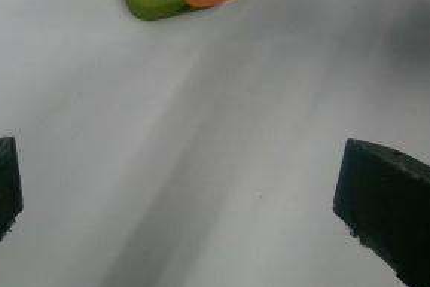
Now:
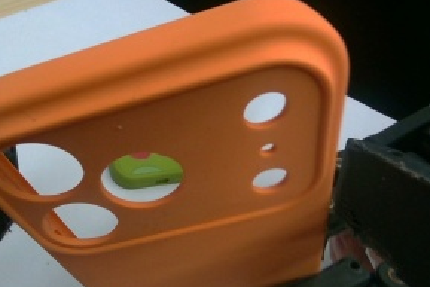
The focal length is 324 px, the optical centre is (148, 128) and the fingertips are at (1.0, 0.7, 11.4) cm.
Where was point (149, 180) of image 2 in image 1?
[170, 8]
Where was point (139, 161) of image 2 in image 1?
out of view
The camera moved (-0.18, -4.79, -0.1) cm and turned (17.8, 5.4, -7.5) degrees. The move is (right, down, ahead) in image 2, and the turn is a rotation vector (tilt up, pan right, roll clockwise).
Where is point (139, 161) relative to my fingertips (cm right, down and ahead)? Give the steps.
Match in image 1: out of view, so can't triangulate
Depth by eye ~ 25.8 cm
Right of the camera = (x - centre x) * depth / focal length = (139 - 148) * 25.8 / 324 = -0.7 cm
Down from the camera = (y - centre y) * depth / focal length = (161 - 128) * 25.8 / 324 = 2.6 cm
Offset = (right, down, depth) - fingertips = (-0.7, 2.6, 25.8) - (1.0, 0.7, 11.4) = (-1.7, 1.9, 14.4) cm
Between the fingers? no
